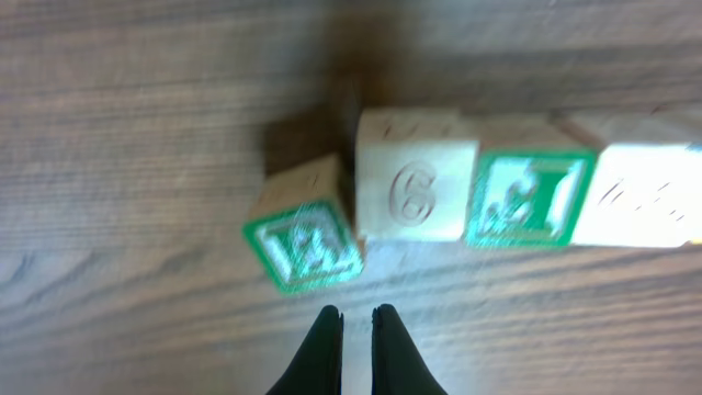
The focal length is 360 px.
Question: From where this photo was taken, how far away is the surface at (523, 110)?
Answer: ~11.2 cm

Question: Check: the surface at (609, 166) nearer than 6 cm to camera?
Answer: nope

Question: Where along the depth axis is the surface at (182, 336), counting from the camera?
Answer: ~17.4 cm

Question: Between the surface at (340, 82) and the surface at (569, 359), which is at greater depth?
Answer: the surface at (569, 359)

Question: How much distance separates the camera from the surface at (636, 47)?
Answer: ~10.1 cm

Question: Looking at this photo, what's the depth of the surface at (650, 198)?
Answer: ~9.0 cm

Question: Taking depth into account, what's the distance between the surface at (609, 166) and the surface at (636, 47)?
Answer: ~4.2 cm

